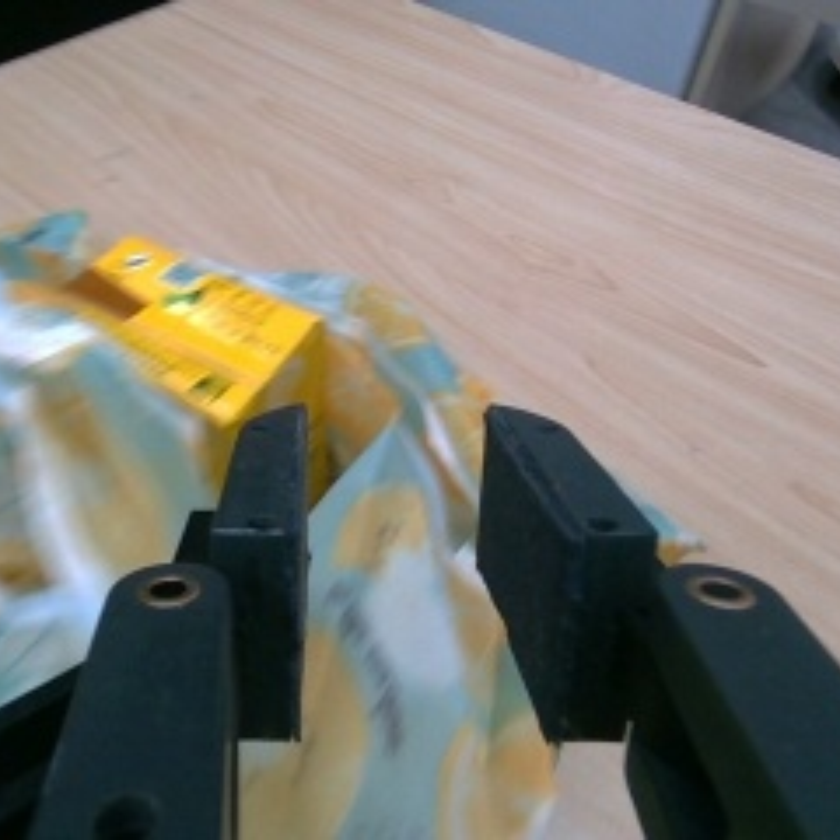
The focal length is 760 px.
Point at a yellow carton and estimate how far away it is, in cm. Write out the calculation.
Pixel: (222, 341)
Edges: (180, 397), (298, 308)
Size in pixels = sqrt((298 - 180)**2 + (397 - 308)**2) = 148 px
Actual size ~ 3.7 cm
Depth = focal length * actual size / size in pixels = 760 * 3.7 / 148 = 19.0 cm
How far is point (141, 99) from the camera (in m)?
0.478
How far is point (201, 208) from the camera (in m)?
0.400
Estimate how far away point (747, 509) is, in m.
0.275
